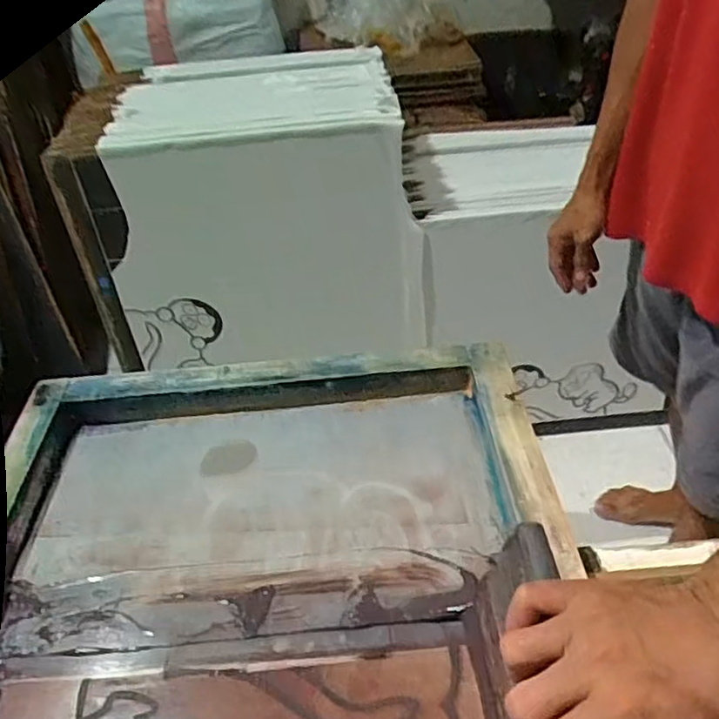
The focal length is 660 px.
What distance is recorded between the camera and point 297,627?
471 millimetres

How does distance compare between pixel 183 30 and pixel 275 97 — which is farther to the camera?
pixel 183 30

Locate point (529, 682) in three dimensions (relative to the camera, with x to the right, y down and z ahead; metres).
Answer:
(0.083, 0.157, 0.319)

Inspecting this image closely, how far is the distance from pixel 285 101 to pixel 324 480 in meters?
0.774

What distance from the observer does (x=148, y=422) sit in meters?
0.643

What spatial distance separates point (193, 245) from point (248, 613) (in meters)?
0.801

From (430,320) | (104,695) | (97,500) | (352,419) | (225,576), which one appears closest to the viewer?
(104,695)

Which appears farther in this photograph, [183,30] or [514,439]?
[183,30]

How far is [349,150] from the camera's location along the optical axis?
1051 millimetres

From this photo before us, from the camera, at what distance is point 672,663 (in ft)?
1.019

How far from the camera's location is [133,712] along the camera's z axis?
1.417 feet

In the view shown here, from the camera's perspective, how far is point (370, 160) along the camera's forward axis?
3.560 ft

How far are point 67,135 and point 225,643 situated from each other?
88.6cm

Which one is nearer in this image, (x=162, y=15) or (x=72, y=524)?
(x=72, y=524)

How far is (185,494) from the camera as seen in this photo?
571 mm

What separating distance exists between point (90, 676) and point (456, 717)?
9.81 inches

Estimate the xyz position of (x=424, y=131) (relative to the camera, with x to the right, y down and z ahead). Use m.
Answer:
(0.149, -0.526, 1.513)

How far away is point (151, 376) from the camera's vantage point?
641 mm

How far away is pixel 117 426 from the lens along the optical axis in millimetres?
641

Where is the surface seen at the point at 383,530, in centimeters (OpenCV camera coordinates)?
(1.9, 13.9, 53.3)

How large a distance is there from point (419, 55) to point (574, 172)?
0.496m

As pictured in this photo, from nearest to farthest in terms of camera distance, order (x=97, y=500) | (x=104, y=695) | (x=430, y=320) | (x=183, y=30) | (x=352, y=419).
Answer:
(x=104, y=695)
(x=97, y=500)
(x=352, y=419)
(x=430, y=320)
(x=183, y=30)

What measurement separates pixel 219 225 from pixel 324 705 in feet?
2.789
